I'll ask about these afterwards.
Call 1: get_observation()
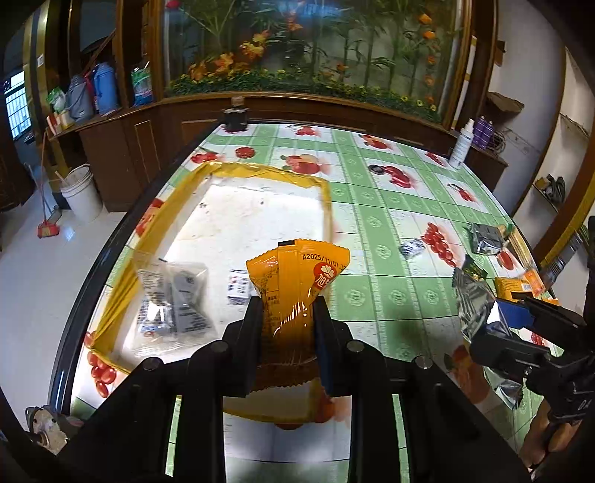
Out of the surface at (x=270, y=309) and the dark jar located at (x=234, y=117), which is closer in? surface at (x=270, y=309)
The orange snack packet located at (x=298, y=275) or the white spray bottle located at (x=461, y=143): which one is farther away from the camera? white spray bottle
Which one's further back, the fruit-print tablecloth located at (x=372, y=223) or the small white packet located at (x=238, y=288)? fruit-print tablecloth
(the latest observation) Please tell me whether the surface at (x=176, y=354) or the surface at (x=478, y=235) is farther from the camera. surface at (x=478, y=235)
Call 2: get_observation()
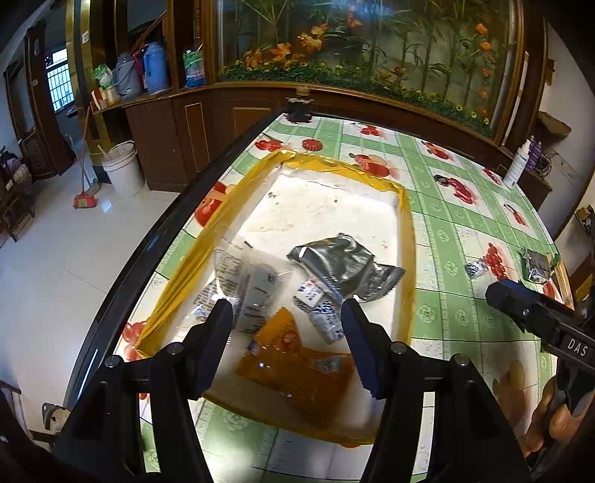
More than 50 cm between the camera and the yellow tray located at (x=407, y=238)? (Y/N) N
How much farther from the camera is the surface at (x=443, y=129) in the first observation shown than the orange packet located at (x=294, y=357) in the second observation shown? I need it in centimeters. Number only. 93.6
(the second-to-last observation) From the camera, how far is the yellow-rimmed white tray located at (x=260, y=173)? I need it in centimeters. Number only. 32.4
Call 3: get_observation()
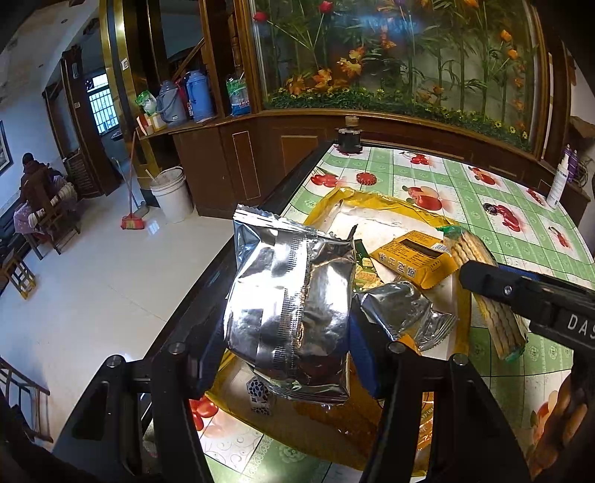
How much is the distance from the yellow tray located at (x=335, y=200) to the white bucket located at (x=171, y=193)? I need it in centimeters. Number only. 162.8
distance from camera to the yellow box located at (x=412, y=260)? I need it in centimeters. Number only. 21.2
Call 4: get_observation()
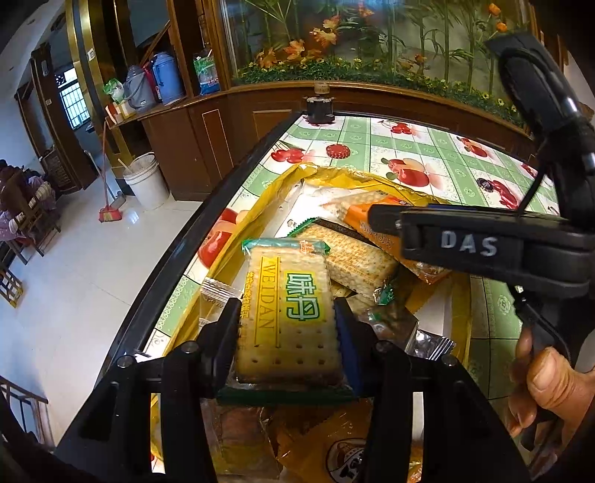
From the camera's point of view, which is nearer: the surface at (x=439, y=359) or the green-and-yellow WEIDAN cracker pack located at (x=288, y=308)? surface at (x=439, y=359)
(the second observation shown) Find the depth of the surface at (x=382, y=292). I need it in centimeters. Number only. 17.2
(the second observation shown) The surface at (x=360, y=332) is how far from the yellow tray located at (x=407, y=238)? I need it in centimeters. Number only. 17.4
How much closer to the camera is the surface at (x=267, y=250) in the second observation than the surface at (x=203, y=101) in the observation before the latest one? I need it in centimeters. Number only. 97.7
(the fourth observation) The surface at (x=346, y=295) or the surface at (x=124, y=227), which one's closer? surface at (x=346, y=295)
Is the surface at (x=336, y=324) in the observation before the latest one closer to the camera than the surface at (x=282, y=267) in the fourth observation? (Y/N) Y
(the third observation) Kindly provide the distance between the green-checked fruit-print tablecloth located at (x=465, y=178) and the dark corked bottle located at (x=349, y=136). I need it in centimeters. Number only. 31.2
